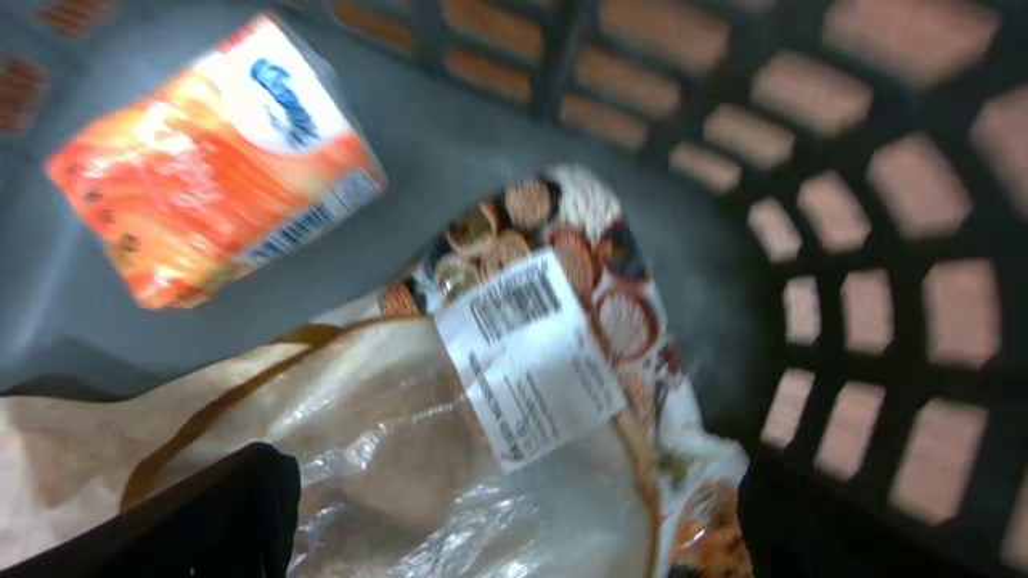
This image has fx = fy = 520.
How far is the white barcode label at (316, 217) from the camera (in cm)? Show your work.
Real size ≈ 4.5 cm
Opposite edges: (250, 266), (371, 178)
Size in pixels = √((371 - 250)² + (266 - 178)²) = 150 px
Distance = focal length · real size / size in pixels = 520 · 4.5 / 150 = 15.6 cm
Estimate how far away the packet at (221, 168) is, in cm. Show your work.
Real size ≈ 7.5 cm
Opposite edges: (105, 244), (334, 96)
Size in pixels = √((334 - 105)² + (244 - 96)²) = 273 px
Distance = focal length · real size / size in pixels = 520 · 7.5 / 273 = 14.3 cm
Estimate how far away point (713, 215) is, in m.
0.162
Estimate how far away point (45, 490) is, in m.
0.131
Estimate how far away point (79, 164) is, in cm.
14.1
